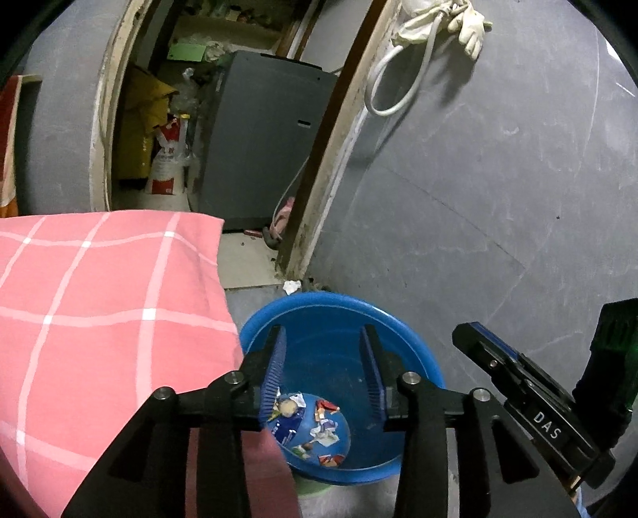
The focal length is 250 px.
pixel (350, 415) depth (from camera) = 439 mm
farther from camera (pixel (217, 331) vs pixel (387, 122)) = pixel (387, 122)
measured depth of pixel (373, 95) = 602 mm
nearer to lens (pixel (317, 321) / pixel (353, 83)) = pixel (317, 321)
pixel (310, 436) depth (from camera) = 403 mm
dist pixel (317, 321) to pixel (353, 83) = 707 mm
